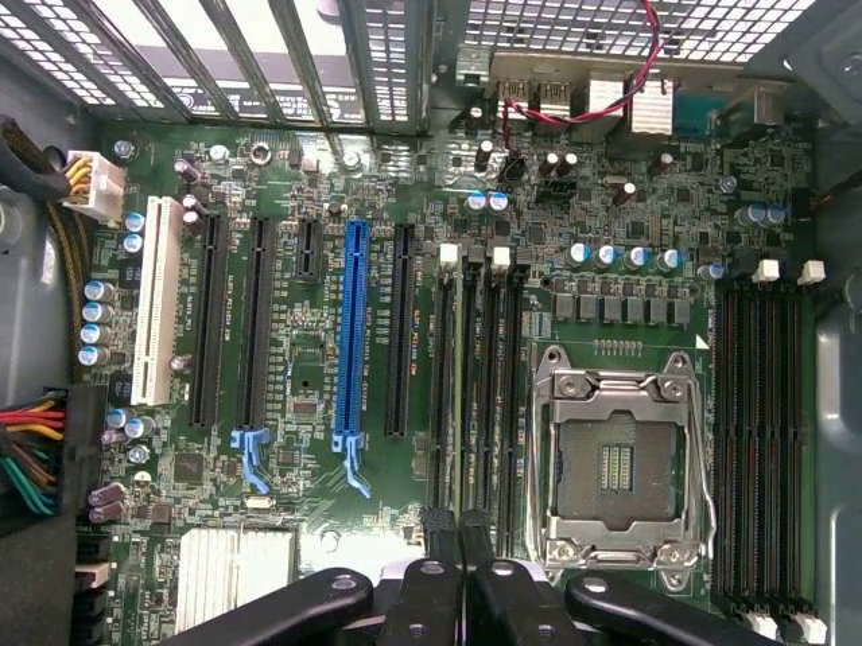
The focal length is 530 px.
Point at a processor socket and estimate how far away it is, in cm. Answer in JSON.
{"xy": [617, 487], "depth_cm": 22.5}
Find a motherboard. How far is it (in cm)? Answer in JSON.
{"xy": [552, 335], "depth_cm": 23.1}
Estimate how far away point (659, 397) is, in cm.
22.9
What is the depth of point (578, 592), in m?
0.090
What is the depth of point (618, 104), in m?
0.201
